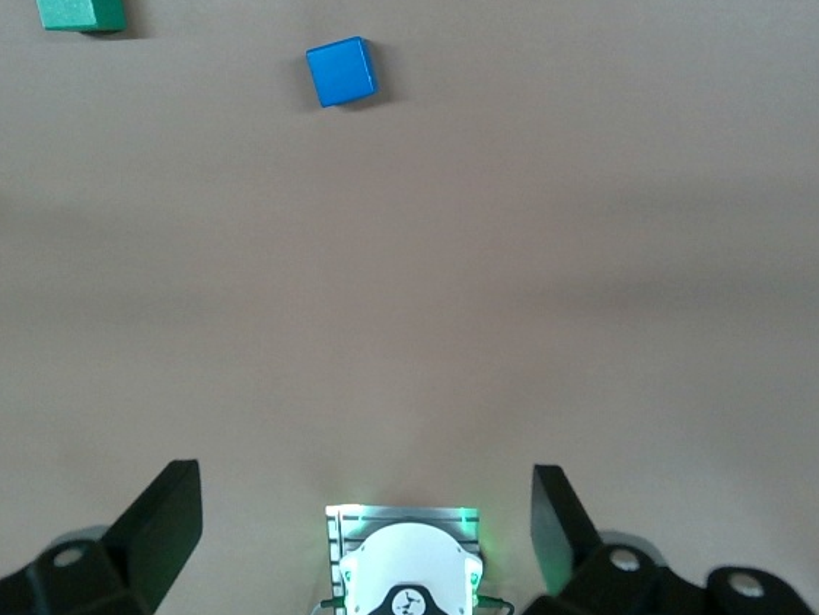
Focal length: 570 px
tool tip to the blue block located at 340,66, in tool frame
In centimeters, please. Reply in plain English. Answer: In the tool frame, the blue block located at 340,66 is offset from the fingertips by 4.7 cm left, 19.9 cm up and 34.9 cm forward.
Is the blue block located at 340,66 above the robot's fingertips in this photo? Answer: Yes.
